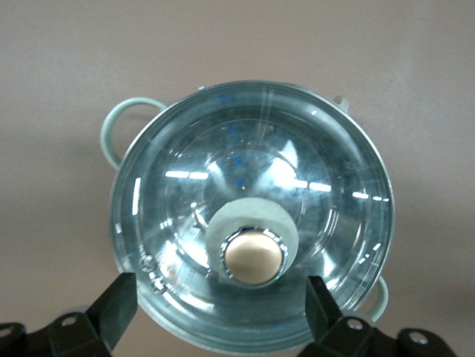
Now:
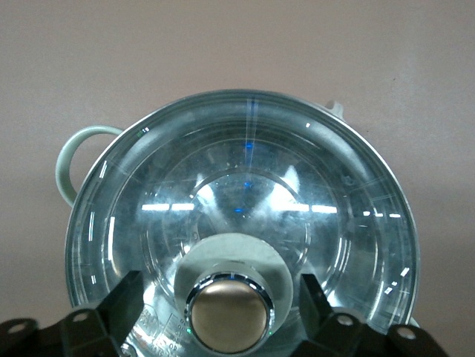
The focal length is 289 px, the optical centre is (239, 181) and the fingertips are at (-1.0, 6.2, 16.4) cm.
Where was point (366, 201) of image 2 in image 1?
[358, 183]
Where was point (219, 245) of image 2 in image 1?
[245, 206]
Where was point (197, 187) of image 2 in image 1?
[212, 159]
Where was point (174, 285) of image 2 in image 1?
[205, 236]
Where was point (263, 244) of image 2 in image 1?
[280, 208]
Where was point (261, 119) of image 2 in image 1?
[275, 105]
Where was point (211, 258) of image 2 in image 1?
[238, 216]
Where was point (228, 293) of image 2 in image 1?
[253, 241]
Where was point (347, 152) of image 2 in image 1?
[347, 140]
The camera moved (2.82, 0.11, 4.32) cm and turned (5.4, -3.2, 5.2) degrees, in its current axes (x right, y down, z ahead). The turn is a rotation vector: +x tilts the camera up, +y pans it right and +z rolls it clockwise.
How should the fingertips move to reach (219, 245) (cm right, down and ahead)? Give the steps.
Same point in image 1: (245, 206)
Lens distortion: small
With the camera's turn undone = (245, 206) rotated by (-5.4, 3.2, -5.2) degrees = (265, 232)
Parallax in x = 265 - 219 = 46 px
Pixels from centre = 265 - 239 = 26 px
Depth = (focal length * move right - pixels from centre * move ahead) / parallax = (289 * 2.82 - 26 * 4.32) / 46 = (814.98 - 112.32) / 46 = 702.66 / 46 = 15.3 cm
Right of the camera = (x - centre x) * depth / focal length = (219 - 239) * 15.3 / 289 = -1.1 cm
Down from the camera = (y - centre y) * depth / focal length = (245 - 181) * 15.3 / 289 = 3.4 cm
Offset = (right, down, depth) - fingertips = (-1.1, 3.4, 15.3) - (-1.0, 6.2, 16.4) = (-0.1, -2.8, -1.1) cm
Would the fingertips close on that exact spot? no
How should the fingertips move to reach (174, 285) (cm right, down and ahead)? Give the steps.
Same point in image 1: (205, 236)
Lens distortion: small
With the camera's turn undone = (205, 236) rotated by (-5.4, 3.2, -5.2) degrees = (227, 267)
Parallax in x = 227 - 174 = 53 px
Pixels from centre = 227 - 239 = -12 px
Depth = (focal length * move right - pixels from centre * move ahead) / parallax = (289 * 2.82 - (-12) * 4.32) / 53 = (814.98 - (-51.84)) / 53 = 866.82 / 53 = 16.4 cm
Right of the camera = (x - centre x) * depth / focal length = (174 - 239) * 16.4 / 289 = -3.7 cm
Down from the camera = (y - centre y) * depth / focal length = (285 - 181) * 16.4 / 289 = 5.9 cm
Offset = (right, down, depth) - fingertips = (-3.7, 5.9, 16.4) - (-1.0, 6.2, 16.4) = (-2.7, -0.3, 0.0) cm
Would the fingertips close on that exact spot? maybe
